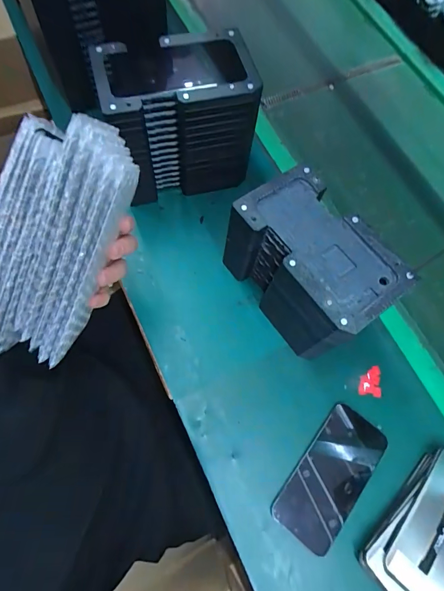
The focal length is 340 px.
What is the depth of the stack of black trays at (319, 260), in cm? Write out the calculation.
Opposite edges: (248, 192), (364, 328)
Actual span ≈ 22.6 cm
Span in pixels = √((364 − 248)² + (328 − 192)²) = 179 px
Depth = focal length × actual span / span in pixels = 340 × 22.6 / 179 = 42.9 cm
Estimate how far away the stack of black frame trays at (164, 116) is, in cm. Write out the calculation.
Opposite edges: (102, 115), (262, 87)
Actual span ≈ 22.5 cm
Span in pixels = √((262 − 102)² + (115 − 87)²) = 162 px
Depth = focal length × actual span / span in pixels = 340 × 22.5 / 162 = 47.2 cm
